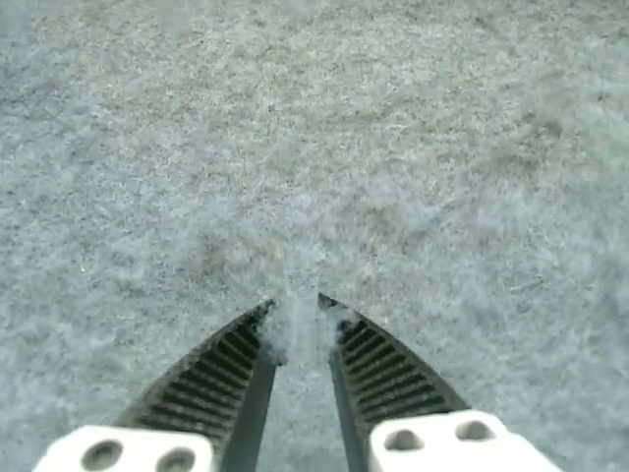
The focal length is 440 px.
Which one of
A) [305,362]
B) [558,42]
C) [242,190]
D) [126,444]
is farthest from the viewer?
[558,42]

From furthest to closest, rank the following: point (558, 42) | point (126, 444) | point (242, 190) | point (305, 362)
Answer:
point (558, 42)
point (242, 190)
point (305, 362)
point (126, 444)

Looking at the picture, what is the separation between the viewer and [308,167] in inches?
7.16

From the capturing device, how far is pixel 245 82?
19.8 centimetres

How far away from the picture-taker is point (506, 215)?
0.571ft

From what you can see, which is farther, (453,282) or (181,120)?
(181,120)

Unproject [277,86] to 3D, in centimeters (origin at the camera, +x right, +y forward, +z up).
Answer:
(-1.6, 19.7, 6.6)

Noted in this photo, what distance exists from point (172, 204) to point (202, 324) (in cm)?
5.0

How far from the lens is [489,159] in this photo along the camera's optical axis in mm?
183

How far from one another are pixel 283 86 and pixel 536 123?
0.361 ft

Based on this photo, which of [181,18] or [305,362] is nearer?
[305,362]

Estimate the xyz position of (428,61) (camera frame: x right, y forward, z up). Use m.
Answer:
(0.052, 0.203, 0.079)

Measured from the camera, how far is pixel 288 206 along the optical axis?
0.574ft

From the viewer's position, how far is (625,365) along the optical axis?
15.3 cm

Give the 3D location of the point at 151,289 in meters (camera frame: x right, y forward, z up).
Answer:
(-0.059, 0.163, -0.020)

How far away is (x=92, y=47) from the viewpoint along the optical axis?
206 mm

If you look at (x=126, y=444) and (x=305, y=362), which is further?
(x=305, y=362)

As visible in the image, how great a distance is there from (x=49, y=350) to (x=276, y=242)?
0.087 meters

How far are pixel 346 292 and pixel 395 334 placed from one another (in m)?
0.023

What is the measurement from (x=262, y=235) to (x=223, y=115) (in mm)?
59

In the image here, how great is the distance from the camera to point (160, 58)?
0.668 ft

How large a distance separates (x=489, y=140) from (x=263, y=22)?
11.8cm

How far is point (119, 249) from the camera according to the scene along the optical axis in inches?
6.63
